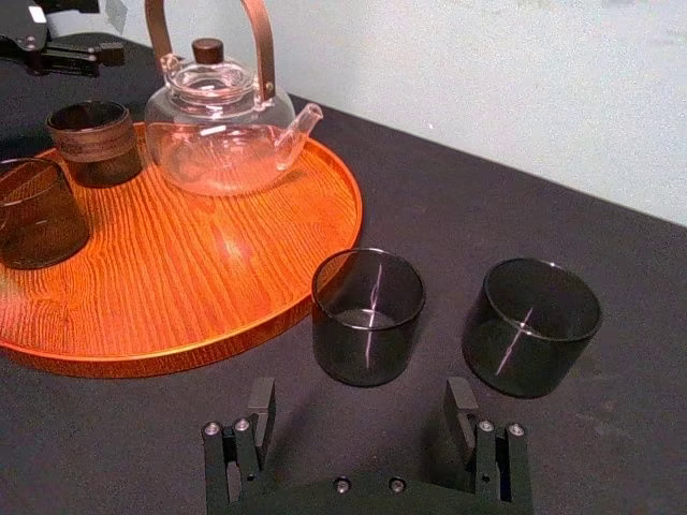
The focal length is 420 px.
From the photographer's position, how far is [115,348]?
0.266 m

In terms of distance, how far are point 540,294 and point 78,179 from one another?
408 millimetres

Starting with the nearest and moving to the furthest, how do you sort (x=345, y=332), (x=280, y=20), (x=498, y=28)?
(x=345, y=332), (x=498, y=28), (x=280, y=20)

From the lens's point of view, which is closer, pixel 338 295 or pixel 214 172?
pixel 338 295

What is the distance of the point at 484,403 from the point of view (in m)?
0.251

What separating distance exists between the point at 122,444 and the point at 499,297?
0.785 feet

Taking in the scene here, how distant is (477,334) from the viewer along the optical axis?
256mm

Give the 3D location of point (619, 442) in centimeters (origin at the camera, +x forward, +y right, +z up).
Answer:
(23.5, 15.4, -10.0)

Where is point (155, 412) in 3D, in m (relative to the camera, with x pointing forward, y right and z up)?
(0.239, -0.109, -0.085)

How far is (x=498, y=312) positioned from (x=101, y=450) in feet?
0.738

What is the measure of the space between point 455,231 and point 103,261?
29.0 cm

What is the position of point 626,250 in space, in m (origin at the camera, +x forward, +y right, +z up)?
(0.361, 0.241, 0.012)

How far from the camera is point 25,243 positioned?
0.299 metres

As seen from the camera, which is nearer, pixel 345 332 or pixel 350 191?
pixel 345 332

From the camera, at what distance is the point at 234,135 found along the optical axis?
35.7 cm

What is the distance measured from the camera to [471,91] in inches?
17.86

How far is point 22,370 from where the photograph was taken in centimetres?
25.5

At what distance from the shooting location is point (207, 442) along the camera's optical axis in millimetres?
147

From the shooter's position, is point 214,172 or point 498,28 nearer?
point 214,172

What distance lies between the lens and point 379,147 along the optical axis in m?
0.482

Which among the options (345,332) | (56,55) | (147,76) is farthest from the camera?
(147,76)

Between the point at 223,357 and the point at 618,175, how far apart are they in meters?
0.408

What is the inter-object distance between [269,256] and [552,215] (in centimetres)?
26.4
